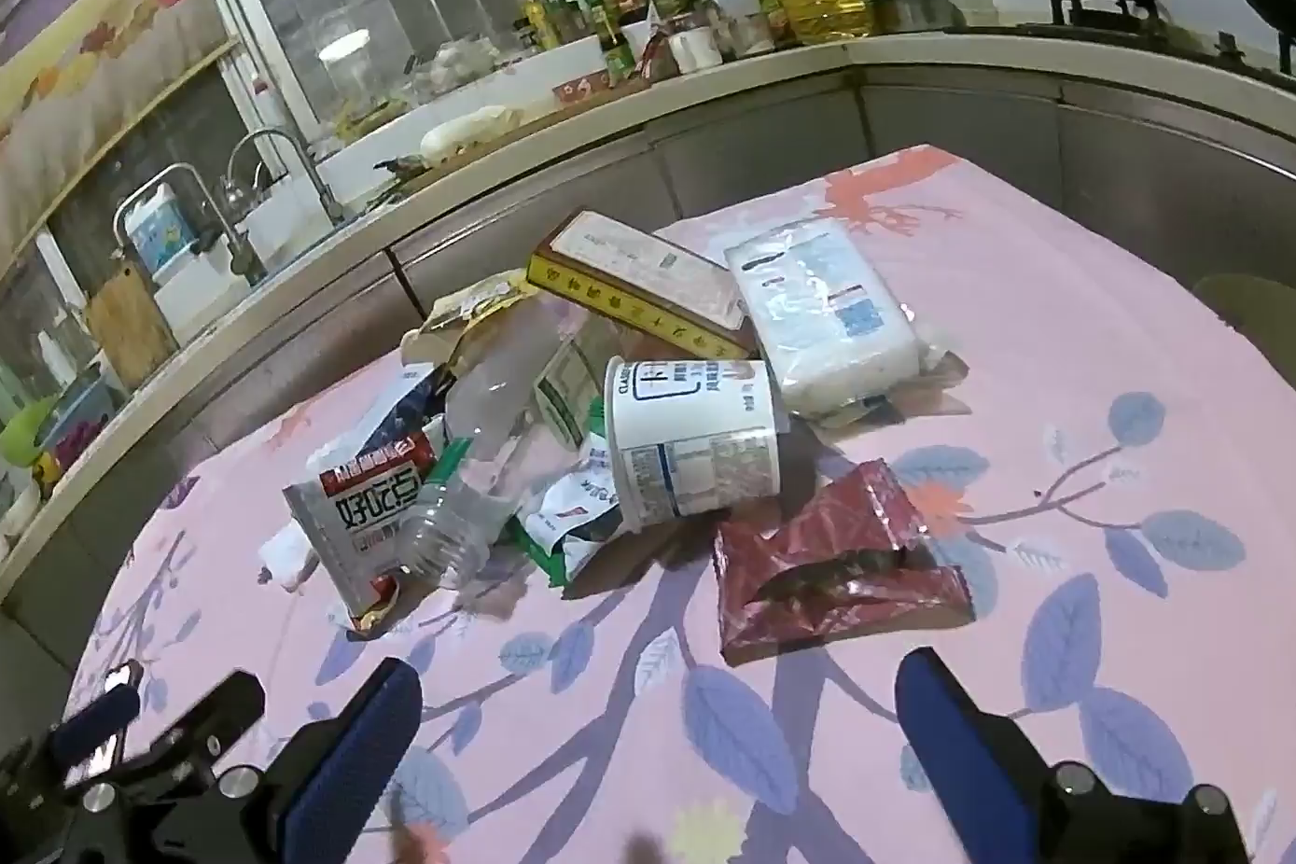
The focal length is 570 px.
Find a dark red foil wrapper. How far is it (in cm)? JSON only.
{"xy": [836, 565], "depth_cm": 17.0}
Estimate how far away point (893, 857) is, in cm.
12.7
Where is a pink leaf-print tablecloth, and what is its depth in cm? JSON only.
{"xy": [1068, 237], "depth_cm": 27.2}
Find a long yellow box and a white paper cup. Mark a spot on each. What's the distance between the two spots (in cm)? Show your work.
Long yellow box: at (639, 275), depth ~ 27.1 cm
White paper cup: at (697, 444), depth ~ 19.3 cm
Difference in the image plane ~ 9.6 cm
Depth difference = 27.1 - 19.3 = 7.8 cm
Straight-line distance = sqrt(difference in the image plane**2 + depth difference**2) = sqrt(9.6**2 + 7.8**2) = 12.4 cm
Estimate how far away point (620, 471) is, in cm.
19.5
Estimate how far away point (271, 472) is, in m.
0.467
